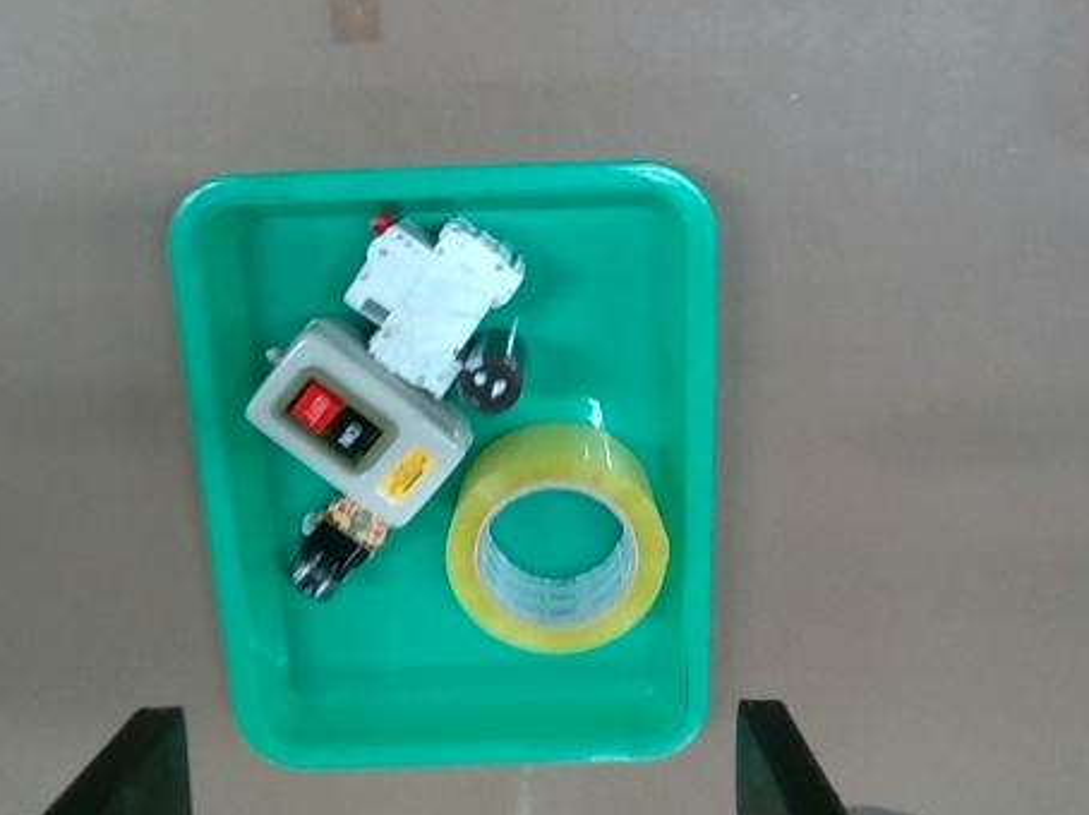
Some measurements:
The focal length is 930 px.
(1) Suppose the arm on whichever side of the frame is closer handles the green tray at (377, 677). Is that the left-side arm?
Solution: Yes
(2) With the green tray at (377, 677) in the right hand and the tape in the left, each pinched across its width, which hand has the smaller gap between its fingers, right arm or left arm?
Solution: Left arm
